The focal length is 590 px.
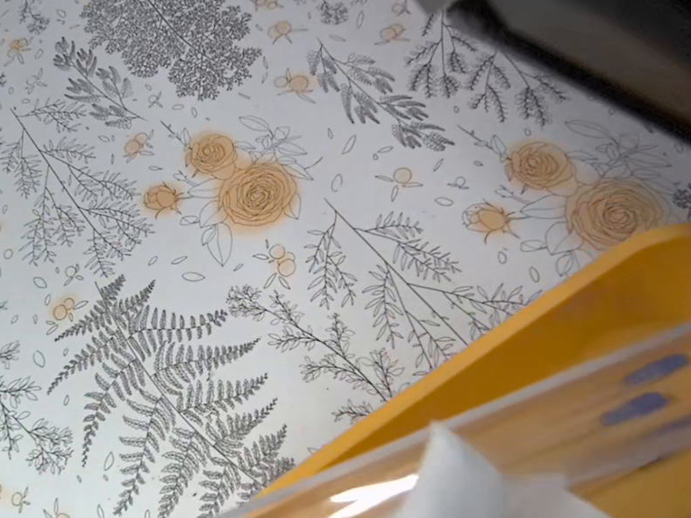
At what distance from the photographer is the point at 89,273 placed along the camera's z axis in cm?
30.8

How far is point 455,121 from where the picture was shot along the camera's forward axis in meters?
0.349

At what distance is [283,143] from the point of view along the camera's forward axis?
13.64 inches

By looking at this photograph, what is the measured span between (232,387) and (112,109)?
7.84 inches

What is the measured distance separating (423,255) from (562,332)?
0.084 meters

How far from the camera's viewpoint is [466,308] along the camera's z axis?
0.966 ft

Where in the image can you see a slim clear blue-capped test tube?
(538,424)

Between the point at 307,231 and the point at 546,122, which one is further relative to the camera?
the point at 546,122

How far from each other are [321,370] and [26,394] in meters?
0.152

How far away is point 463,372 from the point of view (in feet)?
0.690

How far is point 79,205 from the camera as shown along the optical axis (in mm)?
331

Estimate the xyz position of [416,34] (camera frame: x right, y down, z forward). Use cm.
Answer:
(3.7, -12.2, 38.2)

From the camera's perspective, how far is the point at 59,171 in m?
0.345

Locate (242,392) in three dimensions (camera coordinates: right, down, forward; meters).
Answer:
(-0.049, 0.060, 0.275)

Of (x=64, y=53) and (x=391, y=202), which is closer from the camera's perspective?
(x=391, y=202)

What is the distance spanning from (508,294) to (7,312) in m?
0.259

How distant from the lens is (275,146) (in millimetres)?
346

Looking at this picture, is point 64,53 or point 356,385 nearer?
point 356,385
